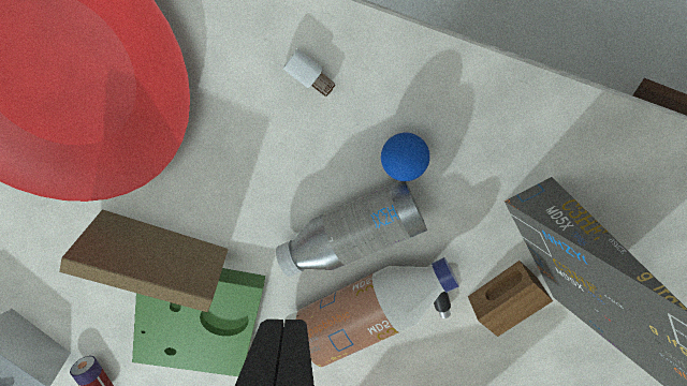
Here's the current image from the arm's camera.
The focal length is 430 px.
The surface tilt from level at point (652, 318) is 75°.
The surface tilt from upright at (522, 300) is 90°.
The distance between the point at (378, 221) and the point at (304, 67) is 13.4 centimeters.
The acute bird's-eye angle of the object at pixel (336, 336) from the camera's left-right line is 31°.
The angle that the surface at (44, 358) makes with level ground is 90°.
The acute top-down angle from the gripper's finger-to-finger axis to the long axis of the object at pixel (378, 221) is 26°.
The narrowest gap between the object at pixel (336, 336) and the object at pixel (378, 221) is 3.1 centimeters.
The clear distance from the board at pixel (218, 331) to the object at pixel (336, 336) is 2.8 centimeters.
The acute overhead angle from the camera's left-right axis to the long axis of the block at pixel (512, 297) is 45°.
